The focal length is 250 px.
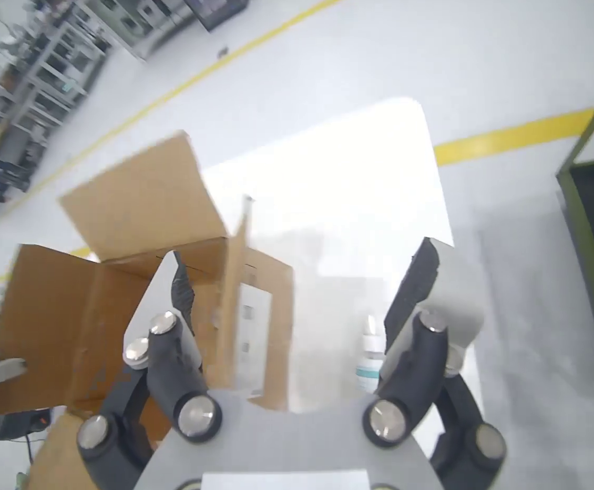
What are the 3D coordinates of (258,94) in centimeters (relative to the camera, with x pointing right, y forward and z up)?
(-27.4, 171.0, 104.2)

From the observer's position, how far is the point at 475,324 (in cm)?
7.8

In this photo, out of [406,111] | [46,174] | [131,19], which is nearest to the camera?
[406,111]

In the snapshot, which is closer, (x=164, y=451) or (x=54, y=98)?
(x=164, y=451)

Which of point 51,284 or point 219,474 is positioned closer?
point 219,474

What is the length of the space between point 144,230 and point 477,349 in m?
0.93

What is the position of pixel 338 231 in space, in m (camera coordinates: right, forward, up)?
(0.065, 0.409, 0.023)

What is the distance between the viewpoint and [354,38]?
145.8cm

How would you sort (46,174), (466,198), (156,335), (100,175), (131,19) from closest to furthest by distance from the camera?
(156,335) → (100,175) → (466,198) → (131,19) → (46,174)

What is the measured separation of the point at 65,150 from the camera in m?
3.40

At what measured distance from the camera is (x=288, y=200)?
1.567ft

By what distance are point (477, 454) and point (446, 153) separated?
1.16 meters

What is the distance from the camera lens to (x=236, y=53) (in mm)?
2018

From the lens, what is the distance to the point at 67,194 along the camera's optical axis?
0.37 metres

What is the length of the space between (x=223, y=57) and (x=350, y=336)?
8.462 feet

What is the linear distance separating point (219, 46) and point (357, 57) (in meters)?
1.50

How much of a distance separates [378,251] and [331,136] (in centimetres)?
24.3

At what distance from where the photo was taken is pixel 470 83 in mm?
1030

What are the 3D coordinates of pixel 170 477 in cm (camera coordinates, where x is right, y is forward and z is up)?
(-2.6, 4.9, -4.8)

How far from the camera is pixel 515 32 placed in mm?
1001

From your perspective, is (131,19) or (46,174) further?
(46,174)

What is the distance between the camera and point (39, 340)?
33.9 centimetres

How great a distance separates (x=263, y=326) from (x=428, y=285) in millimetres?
281
